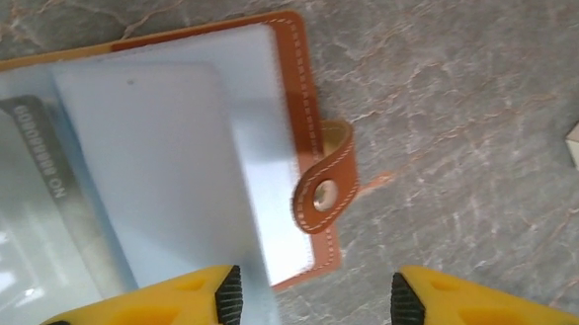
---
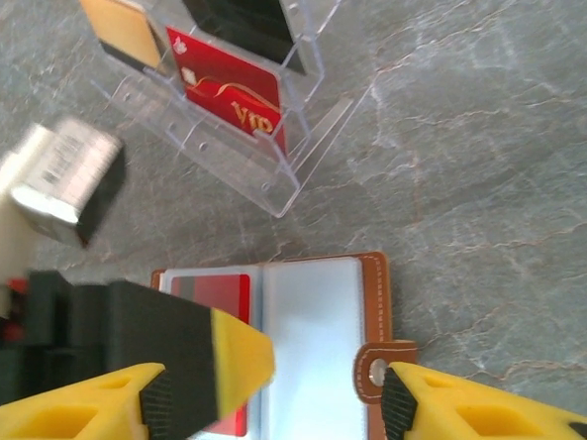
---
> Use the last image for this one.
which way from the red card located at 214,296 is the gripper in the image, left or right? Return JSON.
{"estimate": "right"}
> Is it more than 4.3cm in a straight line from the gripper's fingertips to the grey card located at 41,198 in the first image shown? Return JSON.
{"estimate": true}
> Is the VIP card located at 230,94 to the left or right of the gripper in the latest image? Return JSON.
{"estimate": "left"}
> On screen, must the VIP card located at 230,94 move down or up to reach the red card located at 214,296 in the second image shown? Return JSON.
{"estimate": "down"}
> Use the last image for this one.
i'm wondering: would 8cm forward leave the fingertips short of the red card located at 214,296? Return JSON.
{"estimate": true}
